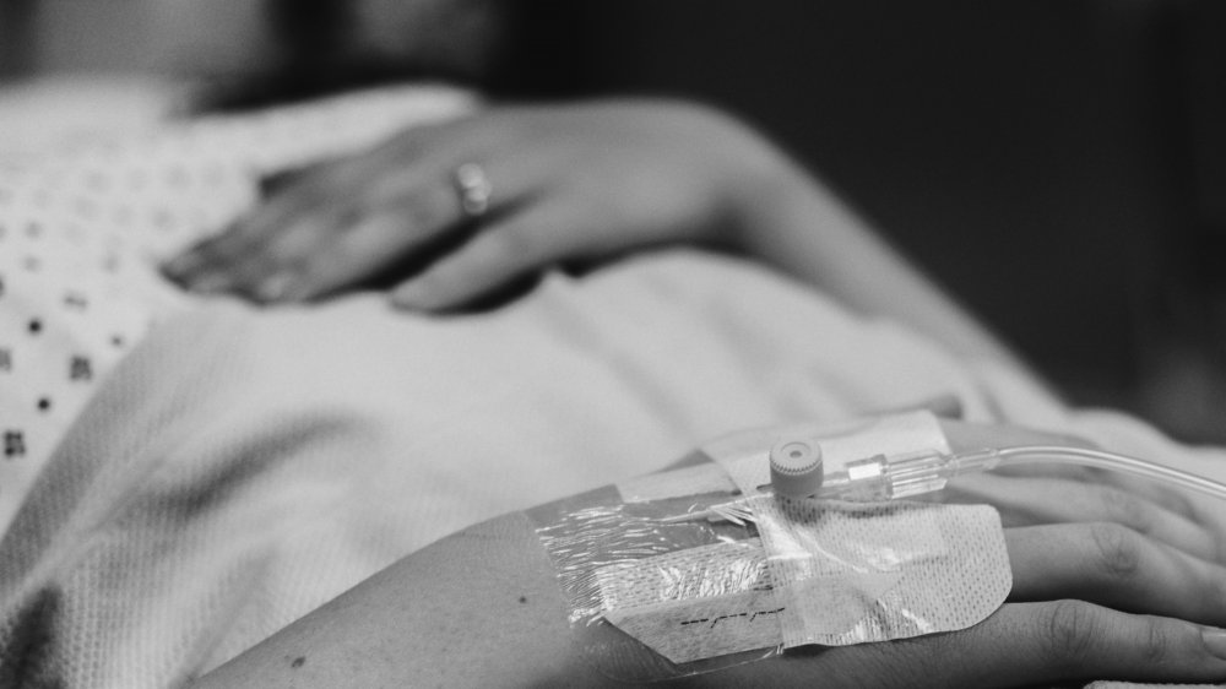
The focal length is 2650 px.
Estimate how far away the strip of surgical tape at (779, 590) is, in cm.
42.2
